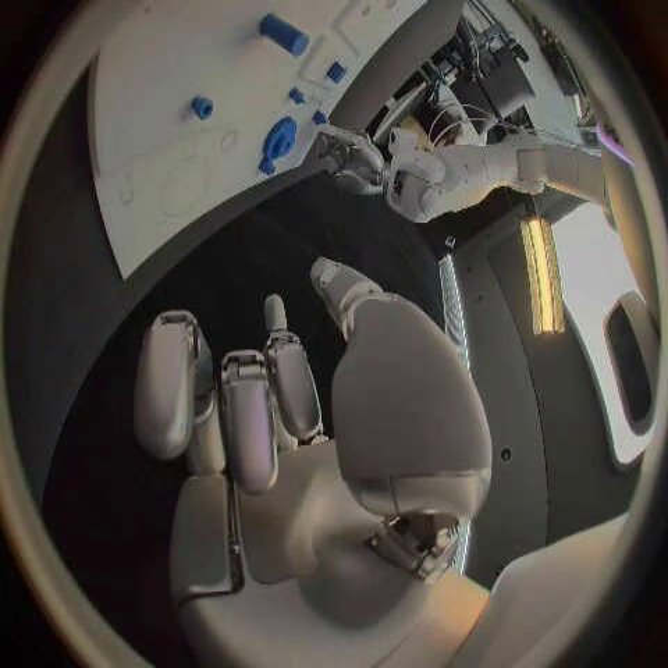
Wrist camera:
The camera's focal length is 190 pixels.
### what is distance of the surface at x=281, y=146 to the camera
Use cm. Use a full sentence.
The surface at x=281, y=146 sits 21.5 cm from the camera.

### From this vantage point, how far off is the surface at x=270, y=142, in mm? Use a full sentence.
The z-distance from the camera to the surface at x=270, y=142 is 201 mm.

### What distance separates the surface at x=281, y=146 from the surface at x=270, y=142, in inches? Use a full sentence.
Between the surface at x=281, y=146 and the surface at x=270, y=142, the distance is 0.8 in.

